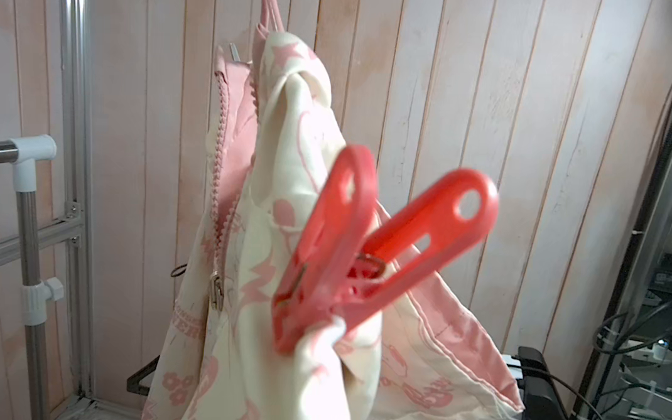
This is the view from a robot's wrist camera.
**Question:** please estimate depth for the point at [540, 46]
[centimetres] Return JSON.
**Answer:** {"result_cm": 67.3}

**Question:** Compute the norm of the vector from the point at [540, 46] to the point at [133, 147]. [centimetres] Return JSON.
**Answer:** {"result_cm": 73.7}

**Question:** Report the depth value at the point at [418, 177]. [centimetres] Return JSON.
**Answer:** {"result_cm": 75.5}

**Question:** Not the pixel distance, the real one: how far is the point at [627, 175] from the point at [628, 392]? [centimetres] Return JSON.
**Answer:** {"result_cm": 34.1}

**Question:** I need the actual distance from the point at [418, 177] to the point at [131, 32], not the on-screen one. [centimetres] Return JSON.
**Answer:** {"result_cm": 57.6}

